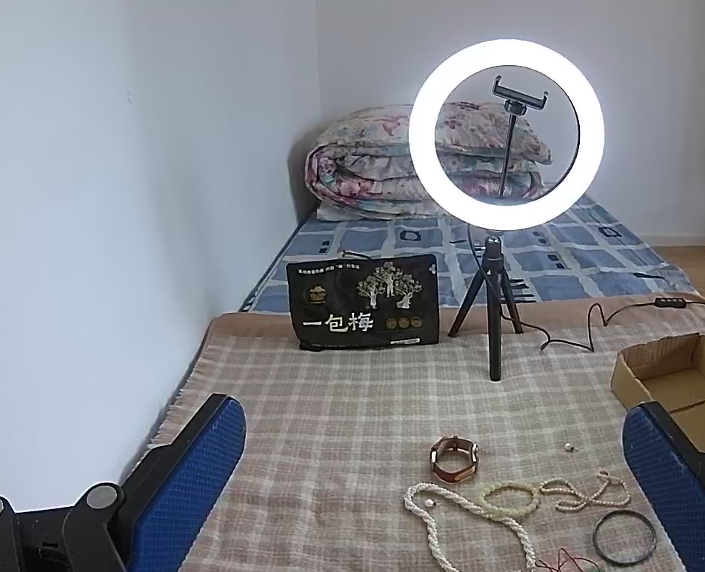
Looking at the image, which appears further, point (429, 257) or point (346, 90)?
point (346, 90)

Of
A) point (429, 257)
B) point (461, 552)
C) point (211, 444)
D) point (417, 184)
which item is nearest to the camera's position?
point (211, 444)

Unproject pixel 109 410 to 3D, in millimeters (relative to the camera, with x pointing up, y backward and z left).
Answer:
(-156, -506, 314)

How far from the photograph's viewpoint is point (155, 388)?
622mm

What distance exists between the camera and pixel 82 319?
0.471 metres

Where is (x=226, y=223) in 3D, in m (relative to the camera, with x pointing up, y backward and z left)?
(0.125, -0.903, 0.259)

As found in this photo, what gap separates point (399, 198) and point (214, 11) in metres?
0.785

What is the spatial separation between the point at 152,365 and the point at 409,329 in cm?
40.1

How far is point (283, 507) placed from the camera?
457 millimetres

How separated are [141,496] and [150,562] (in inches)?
0.53

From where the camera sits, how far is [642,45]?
4.589ft

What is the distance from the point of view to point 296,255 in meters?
1.205

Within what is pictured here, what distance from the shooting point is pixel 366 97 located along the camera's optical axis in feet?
5.578

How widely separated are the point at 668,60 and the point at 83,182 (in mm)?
2046

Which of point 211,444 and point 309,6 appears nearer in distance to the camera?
point 211,444

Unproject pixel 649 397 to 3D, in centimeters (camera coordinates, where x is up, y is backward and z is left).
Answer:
(-13.8, -44.4, -34.4)

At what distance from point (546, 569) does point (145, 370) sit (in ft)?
1.833

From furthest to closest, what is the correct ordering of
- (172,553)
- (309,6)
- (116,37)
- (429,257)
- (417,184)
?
(309,6) > (417,184) > (429,257) > (116,37) > (172,553)

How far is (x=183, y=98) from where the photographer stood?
0.688 metres

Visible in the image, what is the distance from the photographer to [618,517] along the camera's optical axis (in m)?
0.372

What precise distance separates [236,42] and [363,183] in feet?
1.930

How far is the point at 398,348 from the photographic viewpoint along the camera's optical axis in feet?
2.372

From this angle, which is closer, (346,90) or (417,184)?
(417,184)
